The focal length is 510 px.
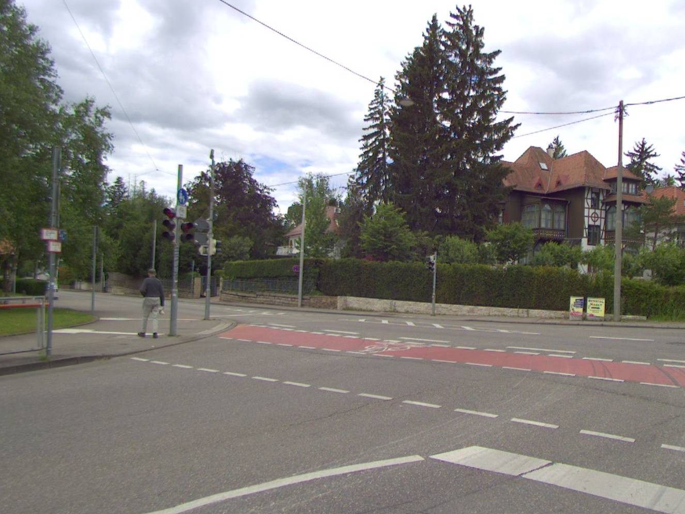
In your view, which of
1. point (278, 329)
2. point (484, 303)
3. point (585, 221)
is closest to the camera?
point (278, 329)

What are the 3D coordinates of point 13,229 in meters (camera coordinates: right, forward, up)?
(-11.49, 18.95, 0.91)

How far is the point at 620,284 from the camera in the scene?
79.3 feet

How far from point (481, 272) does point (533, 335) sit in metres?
15.1

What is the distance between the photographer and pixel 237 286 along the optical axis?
139ft

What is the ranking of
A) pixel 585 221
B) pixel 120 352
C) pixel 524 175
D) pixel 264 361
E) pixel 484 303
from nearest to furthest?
pixel 264 361 → pixel 120 352 → pixel 484 303 → pixel 585 221 → pixel 524 175

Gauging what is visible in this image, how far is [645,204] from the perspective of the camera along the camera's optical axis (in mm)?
42812

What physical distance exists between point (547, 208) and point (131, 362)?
160 ft

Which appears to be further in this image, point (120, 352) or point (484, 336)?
point (484, 336)

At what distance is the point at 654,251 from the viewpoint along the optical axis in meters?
33.2

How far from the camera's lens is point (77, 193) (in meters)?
21.2

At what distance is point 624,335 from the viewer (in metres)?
13.3

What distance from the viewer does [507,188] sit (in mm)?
53255

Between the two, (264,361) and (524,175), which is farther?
(524,175)

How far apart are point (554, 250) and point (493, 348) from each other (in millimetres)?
31366

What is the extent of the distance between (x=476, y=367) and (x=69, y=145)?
63.5 ft

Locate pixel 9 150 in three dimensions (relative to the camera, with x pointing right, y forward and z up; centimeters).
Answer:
(-1335, 2191, 407)

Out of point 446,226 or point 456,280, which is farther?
point 446,226

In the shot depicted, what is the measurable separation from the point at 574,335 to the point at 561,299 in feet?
43.3

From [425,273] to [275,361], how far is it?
71.4 ft

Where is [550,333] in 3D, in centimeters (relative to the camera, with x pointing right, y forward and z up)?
(573, 1355, -202)

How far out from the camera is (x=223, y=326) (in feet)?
49.7

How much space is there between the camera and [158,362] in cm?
921
